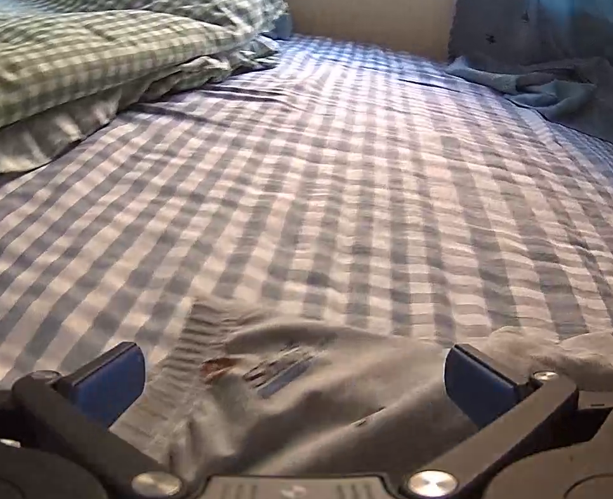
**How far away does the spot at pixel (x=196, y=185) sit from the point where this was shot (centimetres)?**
42.7

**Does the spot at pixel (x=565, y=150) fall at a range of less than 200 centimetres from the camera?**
yes

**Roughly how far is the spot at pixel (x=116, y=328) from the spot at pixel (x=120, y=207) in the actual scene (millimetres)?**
147

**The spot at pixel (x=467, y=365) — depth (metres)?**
0.124

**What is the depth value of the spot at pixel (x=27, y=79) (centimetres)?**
39.2

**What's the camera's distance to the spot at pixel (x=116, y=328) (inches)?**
10.3

